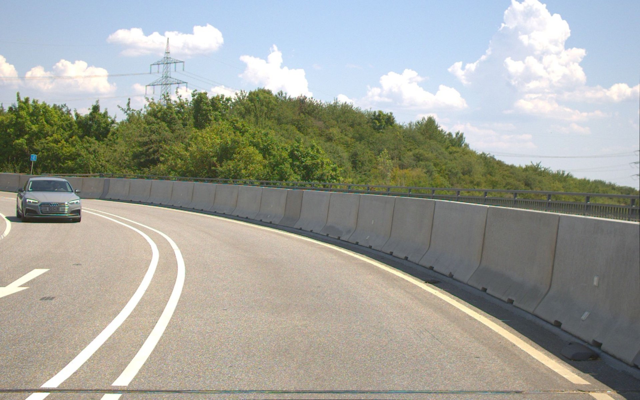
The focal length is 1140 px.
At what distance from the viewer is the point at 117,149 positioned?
74.7 m

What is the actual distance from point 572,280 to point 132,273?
27.4 feet

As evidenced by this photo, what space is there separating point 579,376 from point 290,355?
259 cm

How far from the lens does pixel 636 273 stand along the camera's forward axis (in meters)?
10.0

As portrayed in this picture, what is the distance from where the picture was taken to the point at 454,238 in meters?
18.5

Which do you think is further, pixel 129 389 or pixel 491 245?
pixel 491 245

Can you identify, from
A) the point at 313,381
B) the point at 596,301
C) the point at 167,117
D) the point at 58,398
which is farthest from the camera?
the point at 167,117

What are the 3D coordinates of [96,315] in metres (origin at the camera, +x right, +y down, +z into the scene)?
(-2.50, 1.34, 12.86)

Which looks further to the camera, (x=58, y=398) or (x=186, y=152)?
(x=186, y=152)

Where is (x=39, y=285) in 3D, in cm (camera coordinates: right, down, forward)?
(-395, 126, 1620)

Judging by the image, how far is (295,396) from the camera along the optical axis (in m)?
8.29

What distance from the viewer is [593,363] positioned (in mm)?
9890

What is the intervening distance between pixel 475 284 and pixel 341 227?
1298 cm

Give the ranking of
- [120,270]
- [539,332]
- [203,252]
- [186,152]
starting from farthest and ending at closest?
1. [186,152]
2. [203,252]
3. [120,270]
4. [539,332]

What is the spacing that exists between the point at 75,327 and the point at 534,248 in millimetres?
5571

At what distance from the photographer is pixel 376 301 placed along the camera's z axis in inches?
587

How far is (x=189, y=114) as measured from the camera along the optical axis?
2928 inches

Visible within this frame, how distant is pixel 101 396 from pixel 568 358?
4414mm

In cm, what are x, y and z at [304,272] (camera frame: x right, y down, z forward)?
(-22, 127, 1904)

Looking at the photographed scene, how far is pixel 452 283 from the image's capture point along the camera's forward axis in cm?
1743

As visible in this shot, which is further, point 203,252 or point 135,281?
point 203,252

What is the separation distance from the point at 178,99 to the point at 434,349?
2601 inches

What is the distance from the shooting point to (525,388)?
8.72m
